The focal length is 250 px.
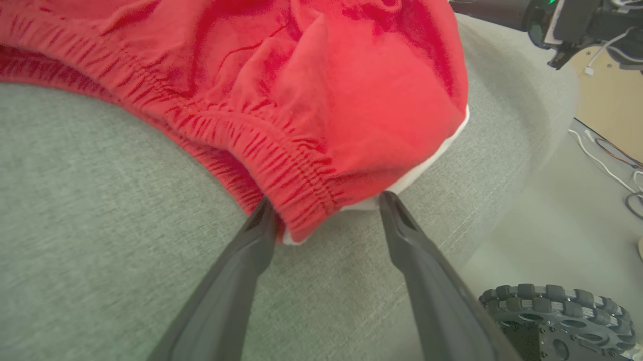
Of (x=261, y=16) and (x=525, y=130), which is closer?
(x=261, y=16)

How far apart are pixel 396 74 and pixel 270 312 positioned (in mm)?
149

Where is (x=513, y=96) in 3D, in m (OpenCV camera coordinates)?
(0.182, -0.074, 0.226)

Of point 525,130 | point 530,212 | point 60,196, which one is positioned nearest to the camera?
point 60,196

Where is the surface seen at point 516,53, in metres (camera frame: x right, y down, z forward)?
(0.230, -0.141, 0.279)

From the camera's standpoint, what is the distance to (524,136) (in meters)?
0.202

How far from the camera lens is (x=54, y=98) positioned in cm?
11.2

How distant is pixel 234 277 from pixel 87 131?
104 mm

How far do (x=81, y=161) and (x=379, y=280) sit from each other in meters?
0.140

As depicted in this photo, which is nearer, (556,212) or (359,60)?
(359,60)

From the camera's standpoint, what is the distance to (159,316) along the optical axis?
3.19 inches

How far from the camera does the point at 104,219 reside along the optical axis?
91 mm

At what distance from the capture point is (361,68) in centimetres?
15.6

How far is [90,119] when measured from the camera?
11.1cm

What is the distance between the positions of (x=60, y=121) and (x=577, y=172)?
4.990ft

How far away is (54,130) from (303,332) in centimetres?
13.9

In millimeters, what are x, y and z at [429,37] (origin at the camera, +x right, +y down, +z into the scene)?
(82, -103, 183)

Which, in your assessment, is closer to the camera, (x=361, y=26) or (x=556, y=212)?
(x=361, y=26)

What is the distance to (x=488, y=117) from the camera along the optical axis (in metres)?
0.196

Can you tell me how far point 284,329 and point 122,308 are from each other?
0.056 meters

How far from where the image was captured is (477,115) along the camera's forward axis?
0.630ft

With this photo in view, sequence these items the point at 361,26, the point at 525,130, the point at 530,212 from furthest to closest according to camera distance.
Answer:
1. the point at 530,212
2. the point at 525,130
3. the point at 361,26

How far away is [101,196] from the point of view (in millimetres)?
95
